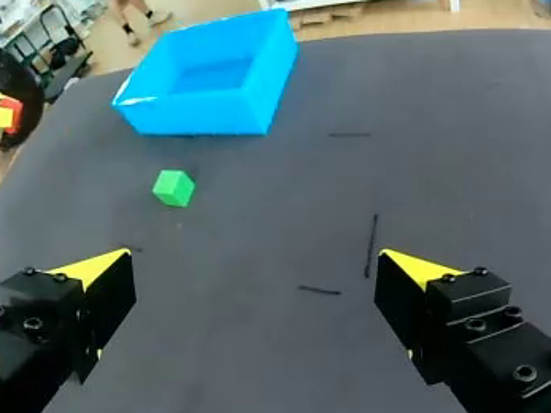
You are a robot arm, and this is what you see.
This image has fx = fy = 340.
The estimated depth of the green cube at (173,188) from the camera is 35.3 centimetres.
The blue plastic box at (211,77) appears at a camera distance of 48.3 centimetres.
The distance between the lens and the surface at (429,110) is 31.6 centimetres.
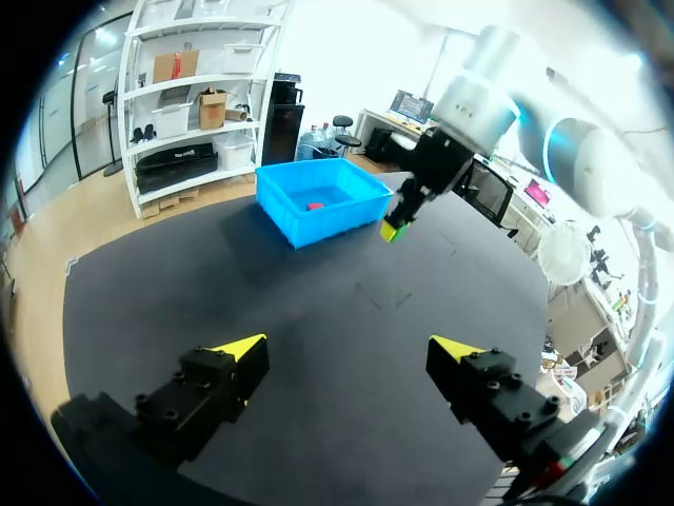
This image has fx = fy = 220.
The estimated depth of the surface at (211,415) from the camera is 4.6 centimetres.
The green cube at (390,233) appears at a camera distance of 30.7 centimetres.
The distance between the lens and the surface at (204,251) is 29.4 centimetres.
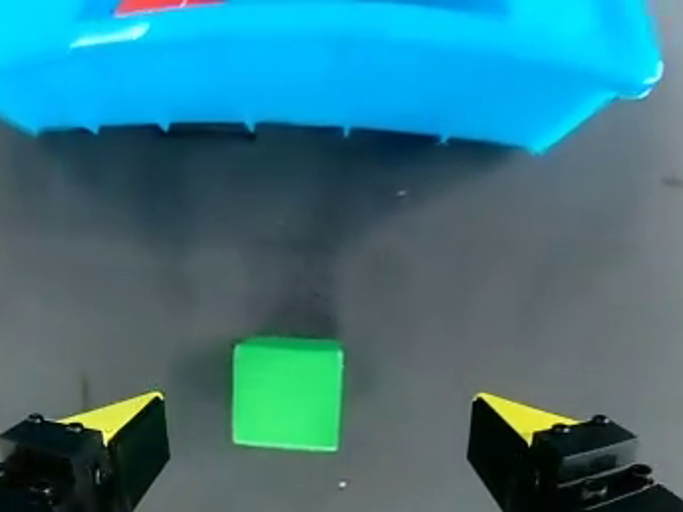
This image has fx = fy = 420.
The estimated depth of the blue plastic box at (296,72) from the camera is 10.4 centimetres.
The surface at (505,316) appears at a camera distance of 13.9 centimetres.
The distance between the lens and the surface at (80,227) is 14.7 centimetres.
